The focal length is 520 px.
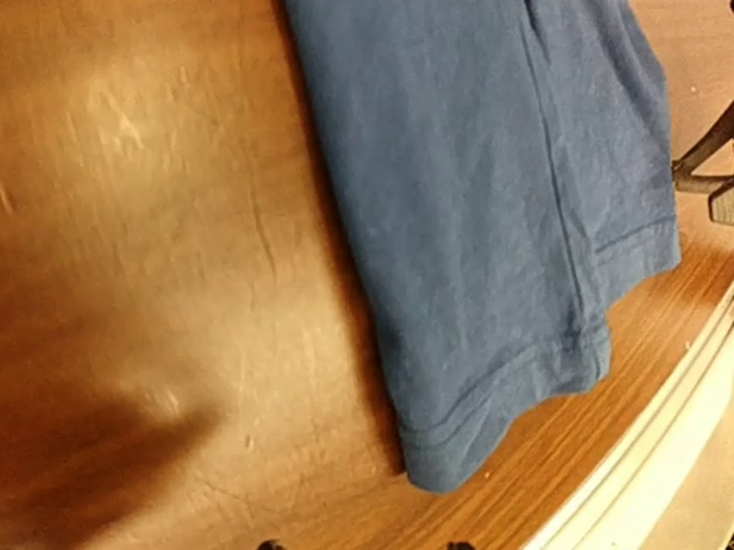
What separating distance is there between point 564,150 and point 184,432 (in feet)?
0.502

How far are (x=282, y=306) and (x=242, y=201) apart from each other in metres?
0.028

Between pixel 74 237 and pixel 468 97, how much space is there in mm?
117

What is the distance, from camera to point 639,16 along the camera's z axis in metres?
0.245

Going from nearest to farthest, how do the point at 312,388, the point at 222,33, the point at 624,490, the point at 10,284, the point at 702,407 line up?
1. the point at 10,284
2. the point at 222,33
3. the point at 312,388
4. the point at 624,490
5. the point at 702,407

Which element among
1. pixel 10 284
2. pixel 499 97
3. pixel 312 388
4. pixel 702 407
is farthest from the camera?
pixel 702 407

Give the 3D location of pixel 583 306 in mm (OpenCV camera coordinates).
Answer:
(81, 11, 184)

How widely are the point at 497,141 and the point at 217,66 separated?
91 mm

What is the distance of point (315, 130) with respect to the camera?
0.131 m

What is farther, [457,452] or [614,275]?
[614,275]

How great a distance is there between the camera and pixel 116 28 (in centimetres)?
9.7

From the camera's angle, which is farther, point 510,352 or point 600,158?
point 600,158

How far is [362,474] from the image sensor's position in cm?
15.2

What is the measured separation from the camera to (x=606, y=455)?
0.261m

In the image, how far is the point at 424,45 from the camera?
5.57 inches

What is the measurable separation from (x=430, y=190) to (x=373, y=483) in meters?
0.090

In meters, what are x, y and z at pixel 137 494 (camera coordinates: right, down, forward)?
(-0.055, 0.052, 0.110)

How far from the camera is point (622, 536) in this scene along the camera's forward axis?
29.6cm

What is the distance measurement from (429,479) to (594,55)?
0.184m

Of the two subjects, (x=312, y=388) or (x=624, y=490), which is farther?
(x=624, y=490)

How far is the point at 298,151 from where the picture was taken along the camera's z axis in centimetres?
12.9

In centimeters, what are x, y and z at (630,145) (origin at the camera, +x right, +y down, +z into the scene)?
(12.6, -6.3, 22.5)

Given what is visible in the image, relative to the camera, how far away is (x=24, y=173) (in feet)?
0.295
